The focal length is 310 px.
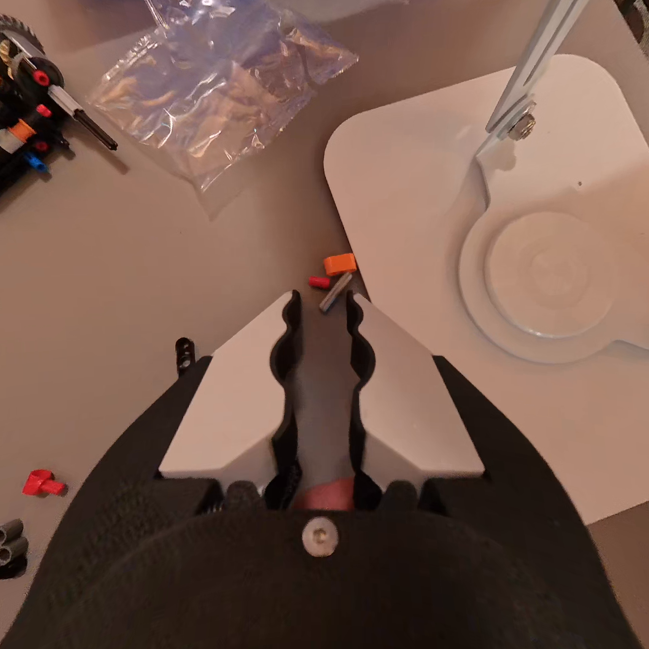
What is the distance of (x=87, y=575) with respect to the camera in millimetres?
48

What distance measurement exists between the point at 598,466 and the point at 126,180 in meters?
0.27

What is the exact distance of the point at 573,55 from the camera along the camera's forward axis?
0.17 meters

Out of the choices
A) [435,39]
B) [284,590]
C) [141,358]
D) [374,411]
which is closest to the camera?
[284,590]

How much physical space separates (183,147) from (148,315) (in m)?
0.09

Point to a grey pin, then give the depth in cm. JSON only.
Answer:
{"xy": [335, 292], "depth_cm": 15.3}

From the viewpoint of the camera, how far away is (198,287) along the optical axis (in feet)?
0.51

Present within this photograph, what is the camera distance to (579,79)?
0.17m

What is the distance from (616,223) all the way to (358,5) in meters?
0.18

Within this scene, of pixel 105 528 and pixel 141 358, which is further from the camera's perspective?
pixel 141 358

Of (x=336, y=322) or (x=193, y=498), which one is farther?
(x=336, y=322)

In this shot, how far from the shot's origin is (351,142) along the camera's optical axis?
162mm

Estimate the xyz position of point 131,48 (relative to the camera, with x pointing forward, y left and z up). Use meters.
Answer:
(0.169, 0.106, 0.152)

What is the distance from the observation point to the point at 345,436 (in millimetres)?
148

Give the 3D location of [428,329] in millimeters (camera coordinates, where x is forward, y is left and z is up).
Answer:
(152, -52, -2)

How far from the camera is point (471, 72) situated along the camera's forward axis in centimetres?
17.2

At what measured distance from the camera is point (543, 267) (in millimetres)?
147
